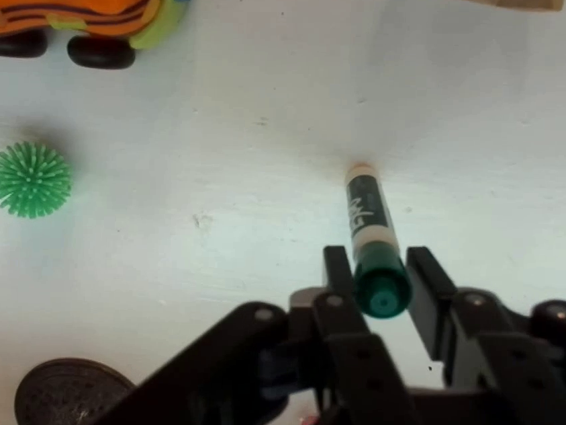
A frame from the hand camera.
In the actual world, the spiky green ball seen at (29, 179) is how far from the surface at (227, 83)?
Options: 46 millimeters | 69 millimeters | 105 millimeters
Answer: 105 millimeters
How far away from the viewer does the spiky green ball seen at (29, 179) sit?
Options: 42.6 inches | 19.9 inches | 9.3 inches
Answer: 9.3 inches
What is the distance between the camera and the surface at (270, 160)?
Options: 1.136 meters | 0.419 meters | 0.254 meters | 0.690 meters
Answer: 0.254 meters
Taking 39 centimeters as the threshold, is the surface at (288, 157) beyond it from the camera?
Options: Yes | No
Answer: No
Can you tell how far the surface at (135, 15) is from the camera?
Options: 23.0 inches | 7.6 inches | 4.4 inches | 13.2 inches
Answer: 7.6 inches
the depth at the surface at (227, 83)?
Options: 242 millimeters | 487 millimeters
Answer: 242 millimeters
